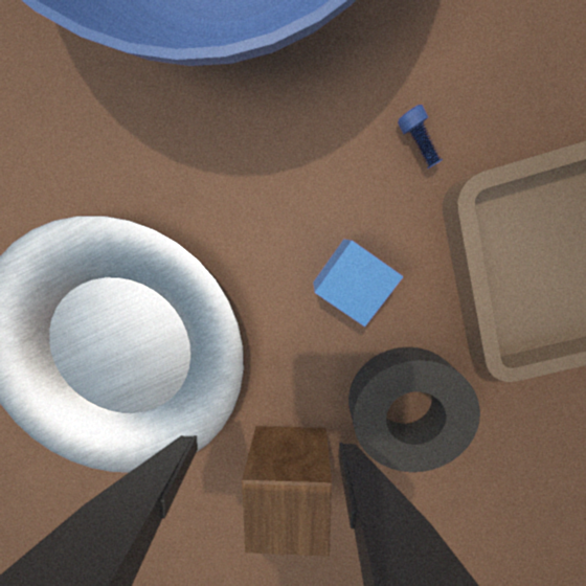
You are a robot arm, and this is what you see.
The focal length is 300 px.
The hand-frame displacement from the fingertips to the block at (x=288, y=492) is 0.8 cm to the right, 3.4 cm down and 1.0 cm forward.
The forward offset of the cube at (x=356, y=282) from the gripper's fingertips along the gripper's pointing direction is 2.4 cm.
The gap between the jaw tips and the roll of tape at (x=423, y=433) is about 9.7 cm.
